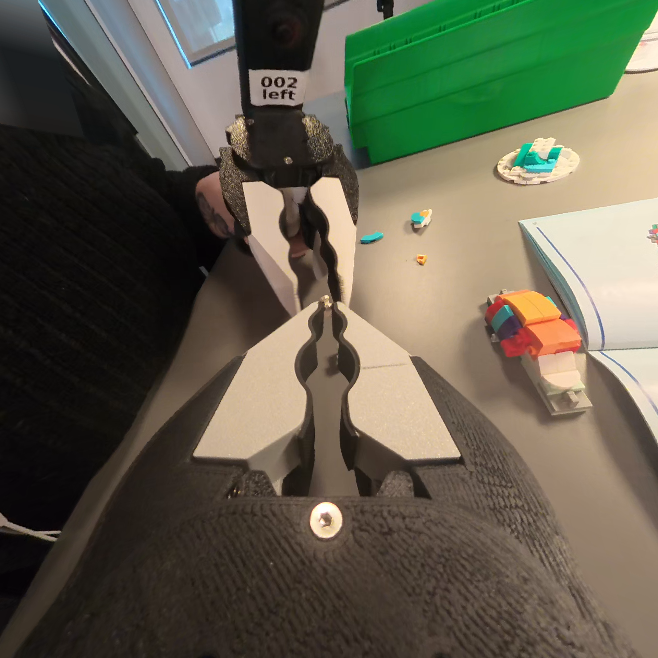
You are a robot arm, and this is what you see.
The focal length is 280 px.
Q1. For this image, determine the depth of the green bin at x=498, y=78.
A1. 11.1 in.

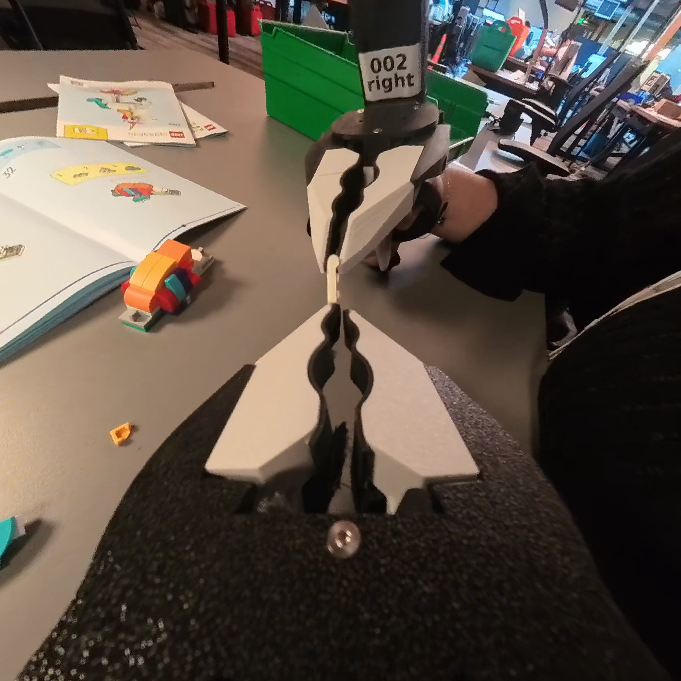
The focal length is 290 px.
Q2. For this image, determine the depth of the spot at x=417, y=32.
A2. 6.7 in.

